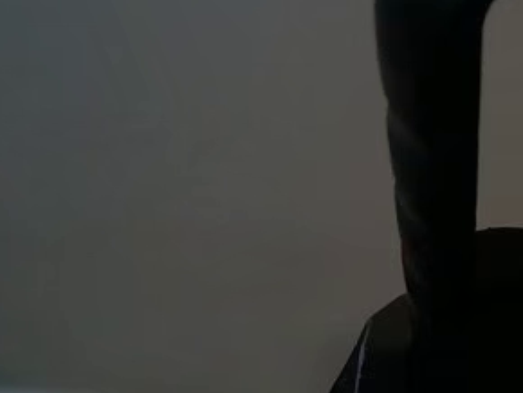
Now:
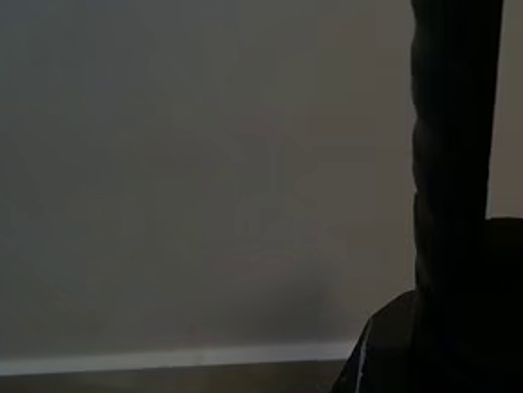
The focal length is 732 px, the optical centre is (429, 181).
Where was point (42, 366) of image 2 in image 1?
out of view
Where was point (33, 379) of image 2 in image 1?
out of view
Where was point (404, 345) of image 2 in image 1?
on the gripper
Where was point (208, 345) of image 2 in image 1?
out of view
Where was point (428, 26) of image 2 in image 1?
on the gripper
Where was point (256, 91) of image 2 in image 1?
out of view
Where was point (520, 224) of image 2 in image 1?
on the gripper
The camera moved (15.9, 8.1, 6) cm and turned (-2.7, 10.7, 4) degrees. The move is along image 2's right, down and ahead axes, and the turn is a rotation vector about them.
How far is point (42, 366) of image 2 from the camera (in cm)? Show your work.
In image 1: out of view, so can't triangulate
Depth ≈ 76.8 cm
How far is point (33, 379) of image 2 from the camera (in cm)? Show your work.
In image 1: out of view, so can't triangulate
Depth ≈ 77.5 cm
